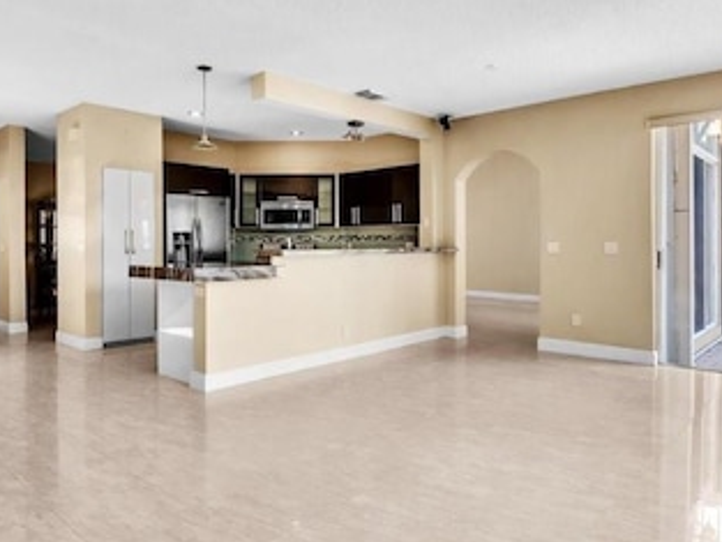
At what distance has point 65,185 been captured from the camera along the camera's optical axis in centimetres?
655

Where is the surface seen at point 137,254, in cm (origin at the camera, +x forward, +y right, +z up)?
(685, -270, 19)

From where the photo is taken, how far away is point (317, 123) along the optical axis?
7487 millimetres

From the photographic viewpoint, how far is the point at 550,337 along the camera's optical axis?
6.67 metres

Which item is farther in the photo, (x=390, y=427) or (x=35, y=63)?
(x=35, y=63)

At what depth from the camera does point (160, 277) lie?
5.18 meters

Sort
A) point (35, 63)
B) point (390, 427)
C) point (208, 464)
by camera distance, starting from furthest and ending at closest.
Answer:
point (35, 63)
point (390, 427)
point (208, 464)

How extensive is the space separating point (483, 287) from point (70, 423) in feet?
29.4

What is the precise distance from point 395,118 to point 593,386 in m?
3.51

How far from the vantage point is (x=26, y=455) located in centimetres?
320

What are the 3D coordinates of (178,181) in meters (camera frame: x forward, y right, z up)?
(7.89, -2.53, 1.23)

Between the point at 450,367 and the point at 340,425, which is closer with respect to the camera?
the point at 340,425

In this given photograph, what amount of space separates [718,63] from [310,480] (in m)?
4.77

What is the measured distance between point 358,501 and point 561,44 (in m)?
3.65

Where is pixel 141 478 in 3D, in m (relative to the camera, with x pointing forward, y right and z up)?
(2.94, -1.13, -1.06)

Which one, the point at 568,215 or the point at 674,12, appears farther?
the point at 568,215

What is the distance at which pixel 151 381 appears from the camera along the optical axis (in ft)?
16.4

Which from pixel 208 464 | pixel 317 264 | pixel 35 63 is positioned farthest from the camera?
pixel 317 264

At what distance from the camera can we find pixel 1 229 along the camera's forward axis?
7532 millimetres

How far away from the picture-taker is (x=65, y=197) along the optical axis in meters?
6.55

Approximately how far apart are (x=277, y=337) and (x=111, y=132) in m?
3.18

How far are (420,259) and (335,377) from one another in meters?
2.42

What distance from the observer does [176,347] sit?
5.14 meters
